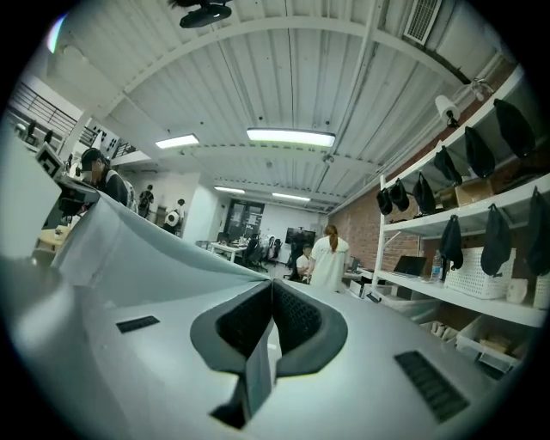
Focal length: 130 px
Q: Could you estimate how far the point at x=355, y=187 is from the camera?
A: 3.17 m
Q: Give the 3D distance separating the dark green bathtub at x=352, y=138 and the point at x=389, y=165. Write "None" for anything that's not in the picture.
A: None
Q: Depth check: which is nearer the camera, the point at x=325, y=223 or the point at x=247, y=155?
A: The point at x=247, y=155
